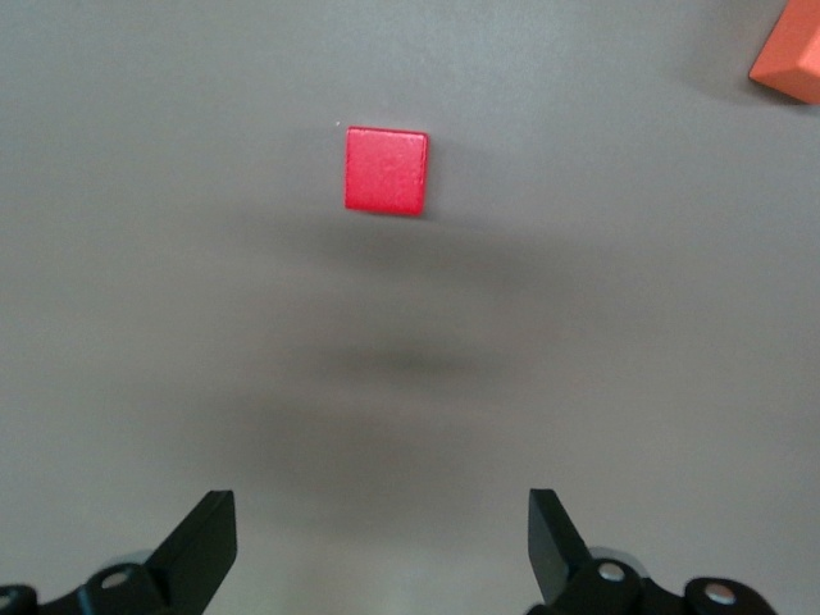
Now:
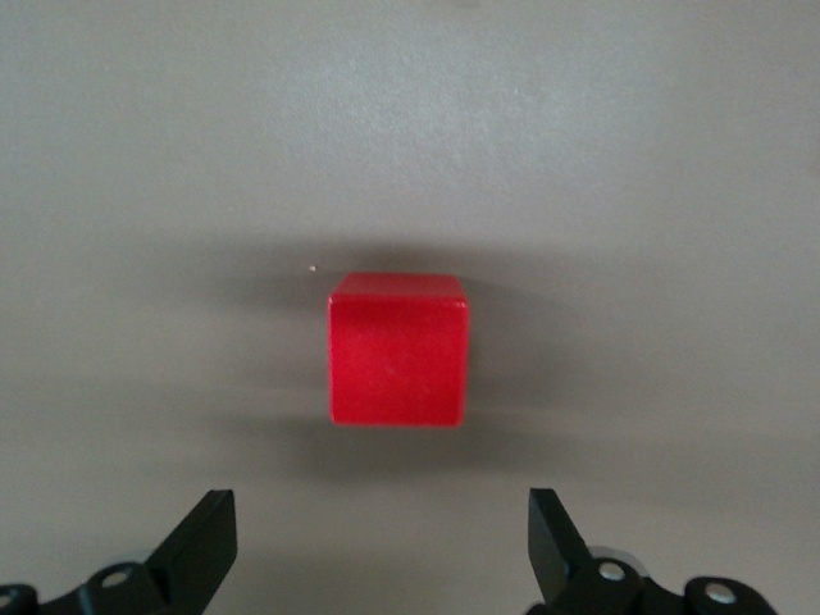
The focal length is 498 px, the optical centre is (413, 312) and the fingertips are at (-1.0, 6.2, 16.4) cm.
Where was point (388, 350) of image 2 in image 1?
[380, 162]
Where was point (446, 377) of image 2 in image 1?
[413, 181]
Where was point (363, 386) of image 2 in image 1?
[364, 184]
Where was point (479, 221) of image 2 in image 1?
[445, 96]
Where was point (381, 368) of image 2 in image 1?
[375, 173]
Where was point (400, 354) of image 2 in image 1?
[387, 166]
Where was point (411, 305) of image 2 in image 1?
[395, 136]
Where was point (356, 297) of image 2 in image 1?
[363, 129]
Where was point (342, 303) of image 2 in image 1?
[355, 131]
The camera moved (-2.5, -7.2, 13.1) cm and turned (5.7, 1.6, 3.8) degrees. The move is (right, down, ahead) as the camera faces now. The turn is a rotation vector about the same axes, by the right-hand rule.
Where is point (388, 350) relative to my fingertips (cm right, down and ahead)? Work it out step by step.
Match in image 1: (380, 162)
Lens distortion: small
Corrected for the turn = (380, 162) rotated by (-5.7, -1.6, -3.8) degrees = (359, 217)
Shift in y = 217 - 350 = -133 px
Pixels from centre = 217 - 312 = -95 px
Depth = (focal length · move down - pixels from centre · move ahead) / shift = (498 · (-7.2) - (-95) · 13.1) / (-133) = (-3585.6 - (-1244.5)) / (-133) = -2341.1 / (-133) = 17.6 cm
Right of the camera = (x - centre x) · depth / focal length = (388 - 413) · 17.6 / 498 = -0.9 cm
Down from the camera = (y - centre y) · depth / focal length = (350 - 312) · 17.6 / 498 = 1.3 cm
Offset = (right, down, depth) - fingertips = (-0.9, 1.3, 17.6) - (-1.0, 6.2, 16.4) = (0.1, -4.9, 1.2) cm
If I closed now, would that point be between the fingertips? no
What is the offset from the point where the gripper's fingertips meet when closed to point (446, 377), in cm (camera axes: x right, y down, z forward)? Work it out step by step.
Match in image 1: (413, 181)
Lens distortion: small
Corrected for the turn = (413, 181) rotated by (-5.7, -1.6, -3.8) degrees = (392, 233)
Shift in y = 233 - 377 = -144 px
Pixels from centre = 233 - 312 = -79 px
Depth = (focal length · move down - pixels from centre · move ahead) / shift = (498 · (-7.2) - (-79) · 13.1) / (-144) = (-3585.6 - (-1034.9)) / (-144) = -2550.7 / (-144) = 17.7 cm
Right of the camera = (x - centre x) · depth / focal length = (446 - 413) · 17.7 / 498 = 1.2 cm
Down from the camera = (y - centre y) · depth / focal length = (377 - 312) · 17.7 / 498 = 2.3 cm
Offset = (right, down, depth) - fingertips = (1.2, 2.3, 17.7) - (-1.0, 6.2, 16.4) = (2.2, -3.9, 1.3) cm
If I closed now, would that point be between the fingertips? no
